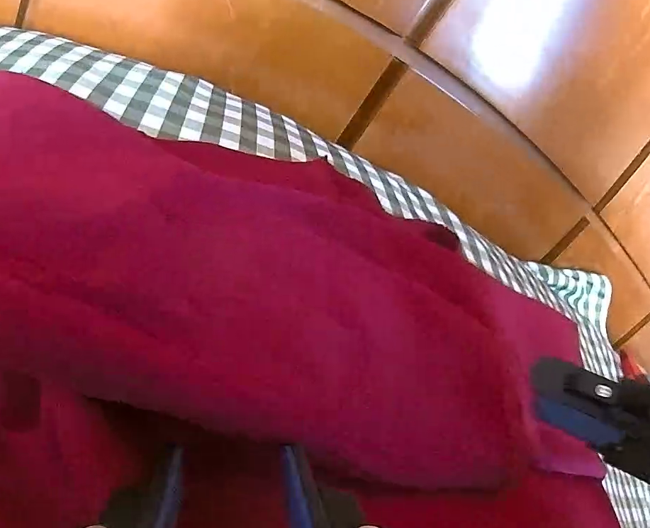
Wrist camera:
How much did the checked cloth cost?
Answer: The photo gives no way to tell what the cloth cost.
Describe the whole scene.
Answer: A large piece of deep red fabric lies folded and slightly rumpled on a checked cloth. Shiny orange-brown tiles with dark lines between them fill the upper part of the view. Dark gripper parts reach in at the bottom and from the right.
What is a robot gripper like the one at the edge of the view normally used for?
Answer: Grasping and moving objects.
Is the point at pixel x=205, y=315 more than 5.5 centimeters from where the picture was taken? True or false?
Answer: true
Between the surface at x=601, y=302 and the point at pixel x=205, y=315, what's the distance?
Answer: 80.6 centimeters
